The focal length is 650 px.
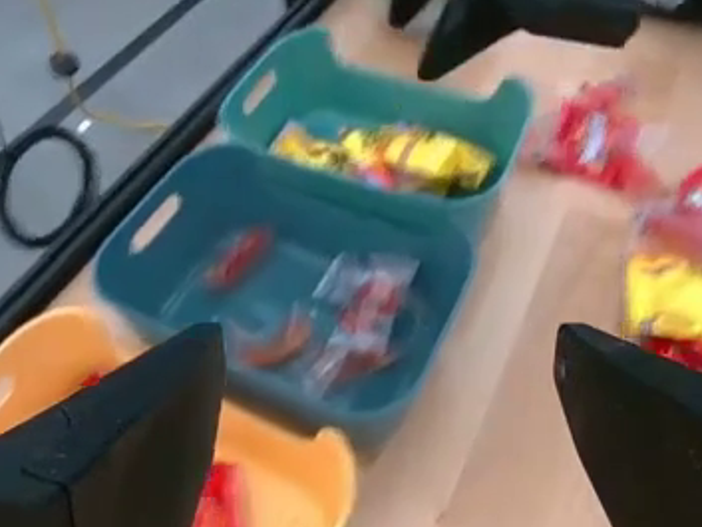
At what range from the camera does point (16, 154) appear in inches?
56.08

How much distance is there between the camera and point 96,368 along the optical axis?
1.248 feet

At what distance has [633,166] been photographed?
50.8 centimetres

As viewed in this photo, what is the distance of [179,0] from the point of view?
2.254 meters

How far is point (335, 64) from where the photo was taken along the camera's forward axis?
0.527 meters

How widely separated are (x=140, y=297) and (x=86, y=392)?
0.353 meters

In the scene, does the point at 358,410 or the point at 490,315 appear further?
the point at 490,315

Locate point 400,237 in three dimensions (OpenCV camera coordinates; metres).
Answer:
(0.032, -0.017, 0.419)

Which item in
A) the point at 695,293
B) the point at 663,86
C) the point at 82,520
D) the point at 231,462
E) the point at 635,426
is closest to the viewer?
the point at 82,520

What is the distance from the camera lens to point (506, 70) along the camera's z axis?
1.966 ft

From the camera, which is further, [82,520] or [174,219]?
[174,219]

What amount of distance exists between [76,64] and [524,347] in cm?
140.3

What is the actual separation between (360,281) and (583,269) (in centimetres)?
16.2

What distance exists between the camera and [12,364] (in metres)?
0.350

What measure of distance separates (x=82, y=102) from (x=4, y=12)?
692 millimetres

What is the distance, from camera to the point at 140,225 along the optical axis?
0.404 m

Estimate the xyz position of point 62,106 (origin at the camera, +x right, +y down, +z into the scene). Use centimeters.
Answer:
(-87.9, -47.9, 192.4)

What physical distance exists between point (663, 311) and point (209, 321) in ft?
0.971

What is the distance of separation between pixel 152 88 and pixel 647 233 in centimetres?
177.5

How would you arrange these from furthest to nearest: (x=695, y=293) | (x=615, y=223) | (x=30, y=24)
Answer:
(x=30, y=24), (x=615, y=223), (x=695, y=293)

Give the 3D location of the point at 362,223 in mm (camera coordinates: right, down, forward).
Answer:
(8, -27, 427)

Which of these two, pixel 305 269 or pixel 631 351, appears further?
pixel 305 269

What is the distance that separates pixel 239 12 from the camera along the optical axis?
2192mm
